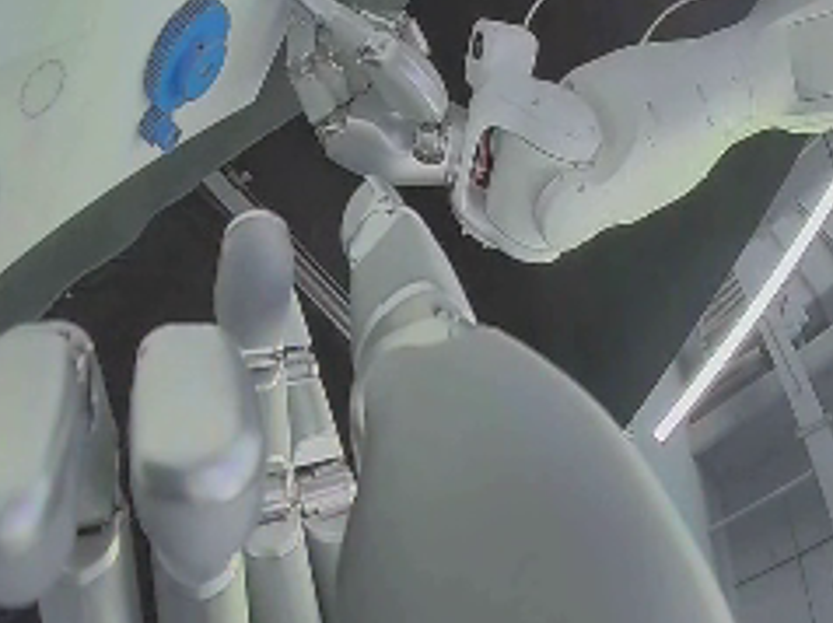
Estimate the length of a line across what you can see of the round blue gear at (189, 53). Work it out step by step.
True size ≈ 6.1 cm
Edges: (162, 109), (216, 0)
Size in pixels = sqrt((216 - 162)^2 + (109 - 0)^2) = 122 px
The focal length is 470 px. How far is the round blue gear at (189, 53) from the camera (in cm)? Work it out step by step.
Distance from the camera = focal length * true size / size in pixels = 470 * 6.1 / 122 = 23.5 cm
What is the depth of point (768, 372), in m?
2.66
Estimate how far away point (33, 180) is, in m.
0.19
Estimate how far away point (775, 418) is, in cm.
264.4
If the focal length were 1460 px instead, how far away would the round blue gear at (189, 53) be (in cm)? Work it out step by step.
Distance from the camera = focal length * true size / size in pixels = 1460 * 6.1 / 122 = 73.0 cm
